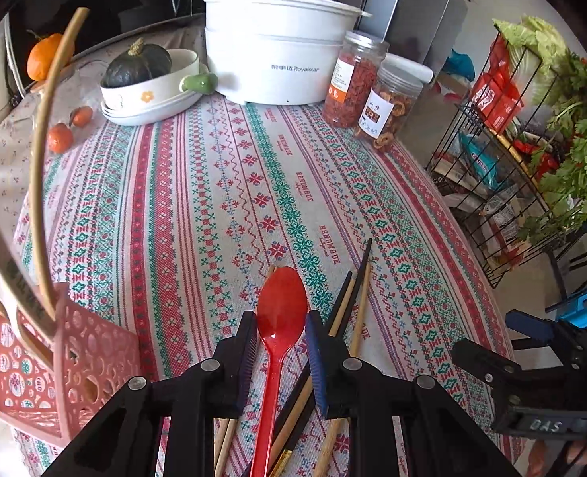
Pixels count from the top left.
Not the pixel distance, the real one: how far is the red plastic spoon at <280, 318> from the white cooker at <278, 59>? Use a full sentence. The vector from the red plastic spoon at <280, 318> to the white cooker at <278, 59> has a length of 30.4 cm.
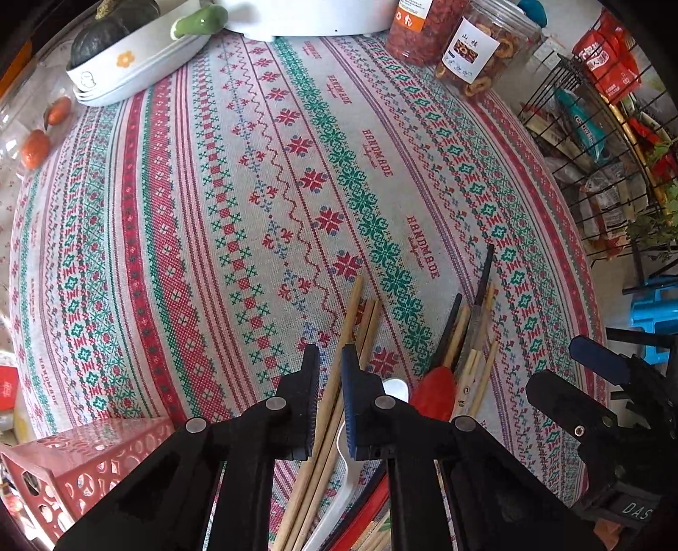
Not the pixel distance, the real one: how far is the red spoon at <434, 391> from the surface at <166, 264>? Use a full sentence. The vector from the red spoon at <434, 391> to the surface at <166, 264> has a length of 16.9 cm.
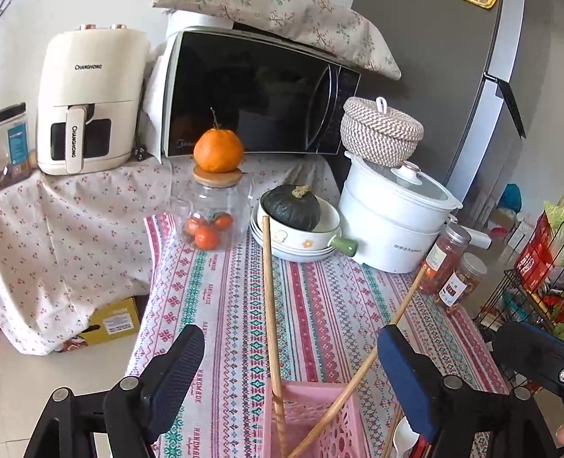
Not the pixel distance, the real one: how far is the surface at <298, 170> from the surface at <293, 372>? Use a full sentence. The vector from the surface at <298, 170> to the surface at <293, 372> has a length of 54.5 cm.
